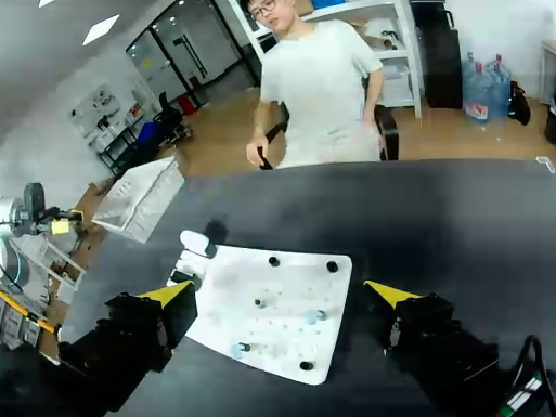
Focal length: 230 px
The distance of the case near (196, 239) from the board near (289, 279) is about 0.168 m.
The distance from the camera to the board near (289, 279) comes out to 0.281 m.
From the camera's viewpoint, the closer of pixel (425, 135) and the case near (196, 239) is the case near (196, 239).
